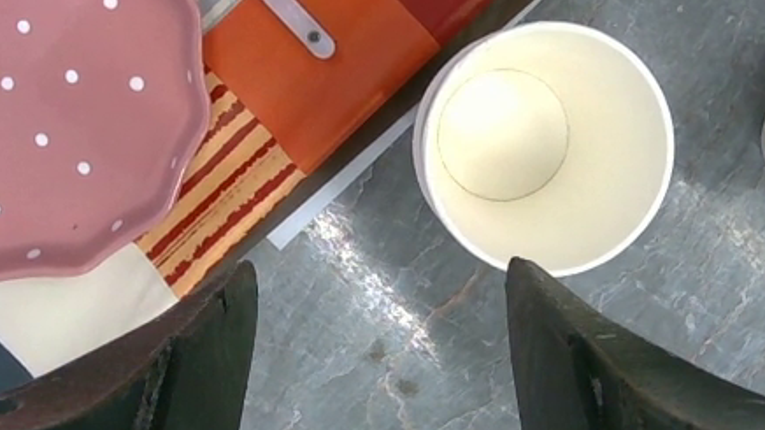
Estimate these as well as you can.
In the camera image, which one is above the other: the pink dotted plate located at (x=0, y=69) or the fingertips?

The pink dotted plate located at (x=0, y=69).

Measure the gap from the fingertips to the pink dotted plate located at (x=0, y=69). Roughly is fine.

0.28 meters.

